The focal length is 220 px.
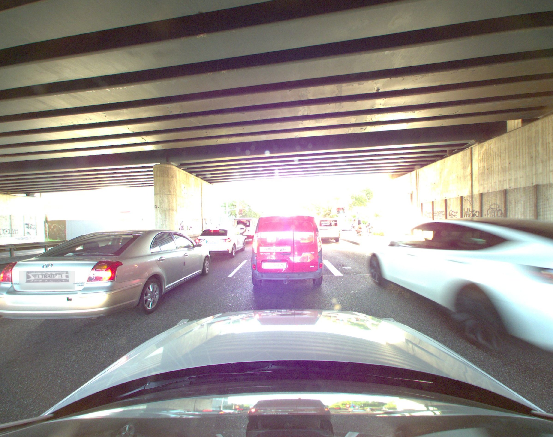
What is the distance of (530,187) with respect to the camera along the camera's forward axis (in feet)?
24.6

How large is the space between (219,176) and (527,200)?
17304 millimetres

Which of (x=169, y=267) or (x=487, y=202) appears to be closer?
(x=169, y=267)

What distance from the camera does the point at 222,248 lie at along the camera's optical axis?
9.94m

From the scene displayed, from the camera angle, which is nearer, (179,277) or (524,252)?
(524,252)

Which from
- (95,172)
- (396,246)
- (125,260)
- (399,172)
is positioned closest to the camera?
(125,260)

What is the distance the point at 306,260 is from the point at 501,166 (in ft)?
30.5

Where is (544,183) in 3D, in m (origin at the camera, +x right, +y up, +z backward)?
(8.77, 1.14, -7.02)

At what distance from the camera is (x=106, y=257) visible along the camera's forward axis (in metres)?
3.39

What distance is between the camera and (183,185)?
1422 cm

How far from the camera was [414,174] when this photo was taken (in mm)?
14559

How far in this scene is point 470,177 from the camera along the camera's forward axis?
1003cm

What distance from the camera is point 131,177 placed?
1746 centimetres

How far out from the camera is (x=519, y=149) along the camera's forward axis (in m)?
7.83

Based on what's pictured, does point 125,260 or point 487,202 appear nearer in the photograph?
point 125,260

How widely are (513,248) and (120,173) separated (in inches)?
787

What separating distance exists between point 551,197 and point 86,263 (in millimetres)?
12082

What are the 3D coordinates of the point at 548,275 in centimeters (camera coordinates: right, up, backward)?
(257, -53, -200)

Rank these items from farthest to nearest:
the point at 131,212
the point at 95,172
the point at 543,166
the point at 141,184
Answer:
the point at 131,212 > the point at 141,184 > the point at 95,172 > the point at 543,166

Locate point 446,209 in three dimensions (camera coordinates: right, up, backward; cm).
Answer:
(900, 48, -1154)

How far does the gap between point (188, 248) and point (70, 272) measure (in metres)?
2.75

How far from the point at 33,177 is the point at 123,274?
20254 millimetres

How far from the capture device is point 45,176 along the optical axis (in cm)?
1657
